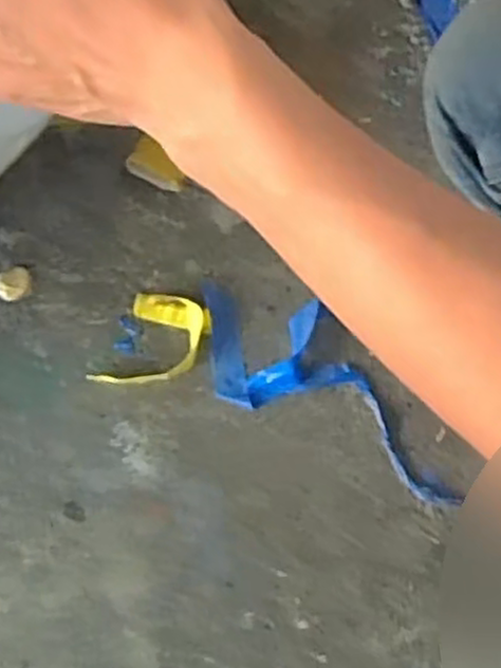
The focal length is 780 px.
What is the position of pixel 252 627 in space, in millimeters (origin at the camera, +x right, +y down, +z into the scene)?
(1, 223, 580)

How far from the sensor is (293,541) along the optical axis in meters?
0.60

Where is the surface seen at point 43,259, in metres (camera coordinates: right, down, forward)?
(-0.184, -0.066, 0.694)

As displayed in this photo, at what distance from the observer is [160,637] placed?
1.901ft

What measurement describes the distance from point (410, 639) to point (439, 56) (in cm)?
41.0

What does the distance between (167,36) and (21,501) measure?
1.492 ft

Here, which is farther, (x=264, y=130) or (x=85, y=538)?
(x=85, y=538)

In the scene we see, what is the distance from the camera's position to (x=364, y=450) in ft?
2.08

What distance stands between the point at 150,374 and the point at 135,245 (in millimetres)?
127

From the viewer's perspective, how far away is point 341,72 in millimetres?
768

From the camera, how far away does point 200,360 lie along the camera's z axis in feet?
2.17

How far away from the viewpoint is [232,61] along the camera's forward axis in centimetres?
25.8

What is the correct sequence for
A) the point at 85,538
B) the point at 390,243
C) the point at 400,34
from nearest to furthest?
the point at 390,243 < the point at 85,538 < the point at 400,34

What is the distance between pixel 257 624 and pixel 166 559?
0.281ft

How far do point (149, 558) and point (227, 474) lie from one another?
0.296 feet

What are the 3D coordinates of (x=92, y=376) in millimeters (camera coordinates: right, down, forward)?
(-132, 36, 647)

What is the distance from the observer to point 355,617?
586 millimetres

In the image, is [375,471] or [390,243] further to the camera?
[375,471]

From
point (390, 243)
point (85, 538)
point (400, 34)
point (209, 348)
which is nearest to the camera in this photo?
point (390, 243)

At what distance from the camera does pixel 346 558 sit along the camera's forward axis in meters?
0.60

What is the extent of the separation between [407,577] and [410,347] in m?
0.40

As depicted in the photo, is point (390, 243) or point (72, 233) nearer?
point (390, 243)

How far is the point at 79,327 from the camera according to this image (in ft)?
2.20
